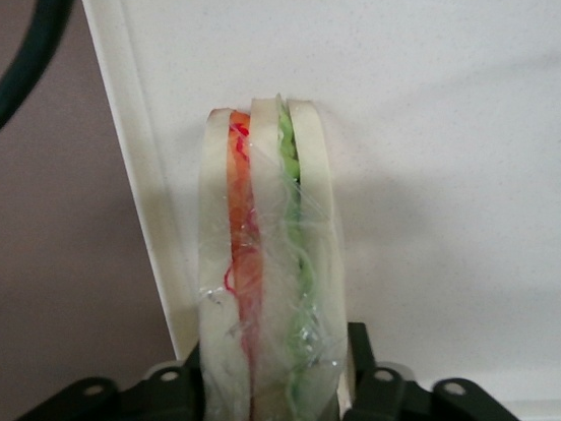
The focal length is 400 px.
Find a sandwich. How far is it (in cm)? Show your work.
Pixel: (269, 300)
Opposite edges: (198, 274), (343, 274)
Apparent span = 343 - 198 = 145 px
Actual span ≈ 4.7 cm
Distance from the camera = focal length * actual span / apparent span = 400 * 4.7 / 145 = 13.0 cm
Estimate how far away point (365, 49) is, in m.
0.162
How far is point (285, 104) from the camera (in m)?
0.170
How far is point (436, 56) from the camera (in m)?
0.159
